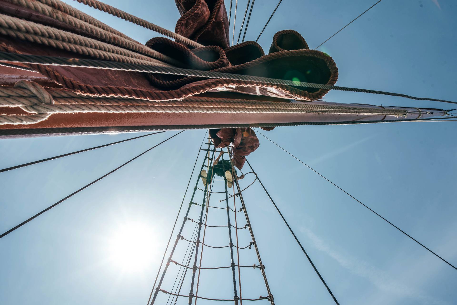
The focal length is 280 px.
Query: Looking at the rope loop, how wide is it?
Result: 7 cm
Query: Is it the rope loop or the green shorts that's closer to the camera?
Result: the rope loop
